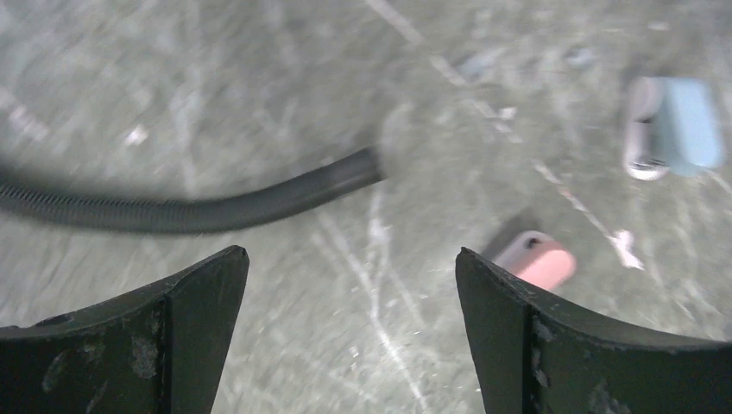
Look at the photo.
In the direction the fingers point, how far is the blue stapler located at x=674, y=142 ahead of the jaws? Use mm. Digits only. 94
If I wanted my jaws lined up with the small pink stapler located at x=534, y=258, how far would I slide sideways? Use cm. right by 11.3
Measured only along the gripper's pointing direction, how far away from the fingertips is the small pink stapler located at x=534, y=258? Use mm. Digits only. 45
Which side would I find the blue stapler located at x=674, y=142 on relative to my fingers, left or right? right
